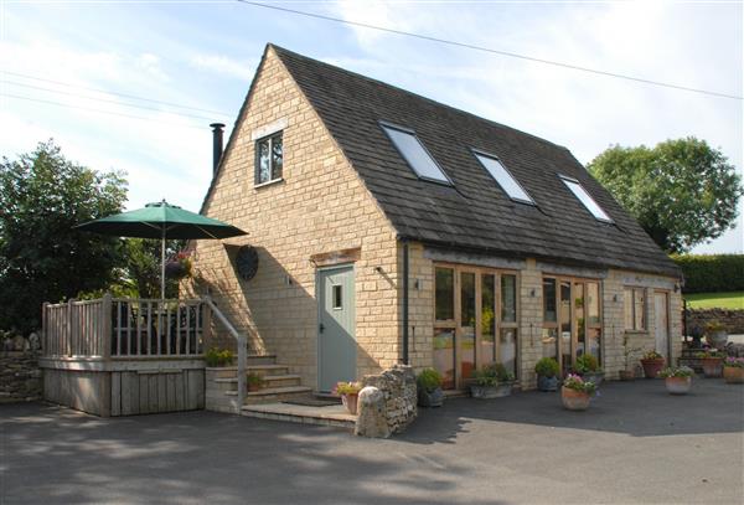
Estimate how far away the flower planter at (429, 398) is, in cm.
1134.4
